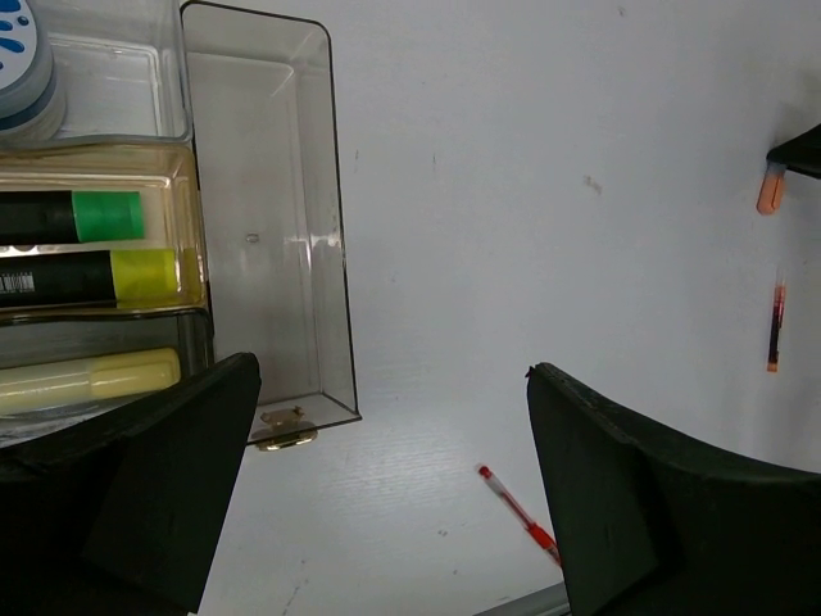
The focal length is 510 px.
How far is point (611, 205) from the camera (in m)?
0.48
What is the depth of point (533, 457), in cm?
45.7
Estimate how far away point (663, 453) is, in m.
0.08
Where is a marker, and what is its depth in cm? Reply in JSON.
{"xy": [35, 217], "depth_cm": 25.3}
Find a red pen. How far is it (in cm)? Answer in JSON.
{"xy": [540, 535], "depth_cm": 46.4}
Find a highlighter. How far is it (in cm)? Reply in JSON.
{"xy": [46, 385], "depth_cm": 25.7}
